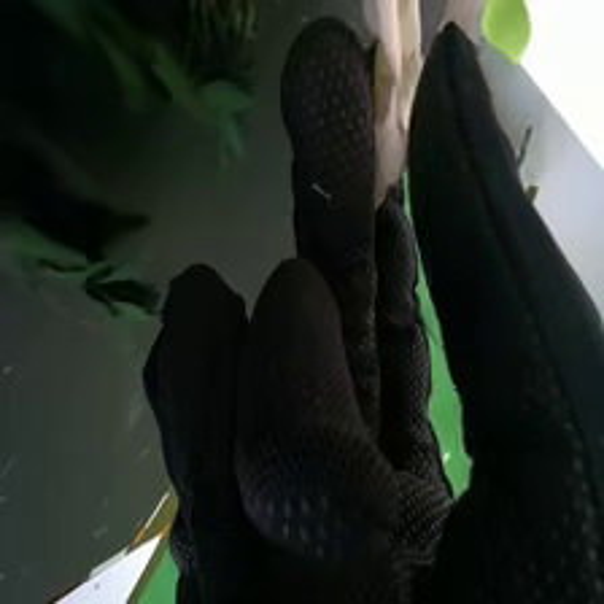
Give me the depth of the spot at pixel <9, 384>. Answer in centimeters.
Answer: 9.8cm.
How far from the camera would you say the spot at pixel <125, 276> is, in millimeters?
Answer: 118mm from the camera.
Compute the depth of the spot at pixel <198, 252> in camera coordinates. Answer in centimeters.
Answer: 15.1cm or so.
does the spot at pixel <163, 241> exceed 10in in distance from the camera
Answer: No.
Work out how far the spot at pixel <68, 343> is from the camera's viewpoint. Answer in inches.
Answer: About 4.3in from the camera.
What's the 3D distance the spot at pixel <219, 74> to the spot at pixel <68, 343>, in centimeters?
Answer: Around 7.8cm, point to point.
